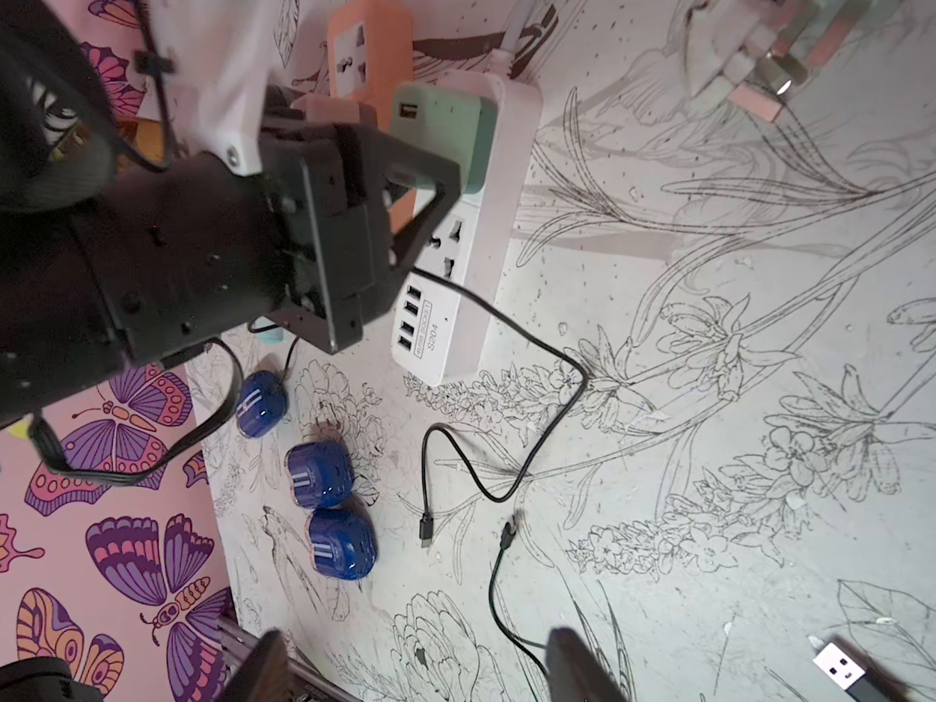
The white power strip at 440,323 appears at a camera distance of 29 centimeters.
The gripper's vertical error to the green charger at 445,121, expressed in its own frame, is 8 centimeters up.
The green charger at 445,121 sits 23 centimeters from the camera.
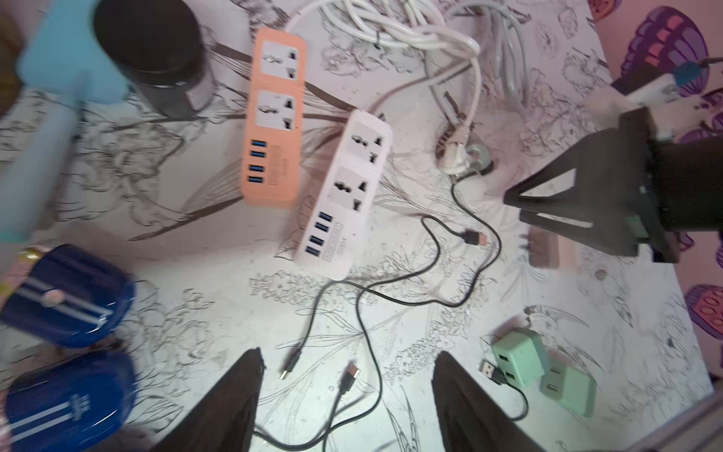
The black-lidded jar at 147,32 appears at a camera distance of 18 centimeters.
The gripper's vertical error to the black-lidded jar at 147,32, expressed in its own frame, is 12 centimeters up.
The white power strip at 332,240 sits 23 centimeters from the camera.
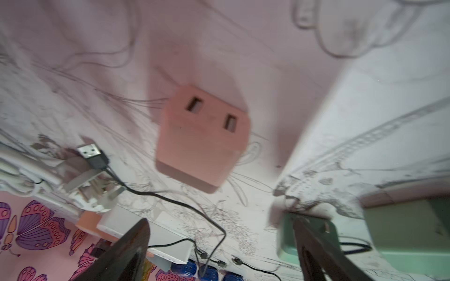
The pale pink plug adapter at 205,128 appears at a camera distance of 7 centimeters.
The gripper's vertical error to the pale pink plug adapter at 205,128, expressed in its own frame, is 6 centimeters up.
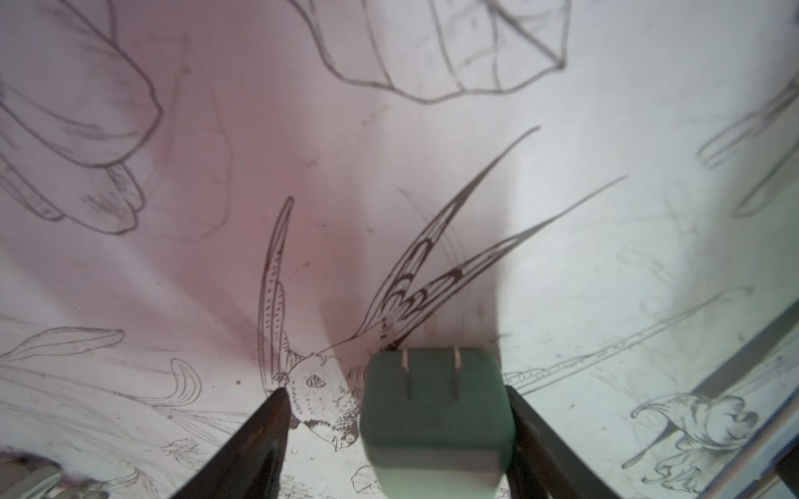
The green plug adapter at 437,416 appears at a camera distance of 8 centimeters.
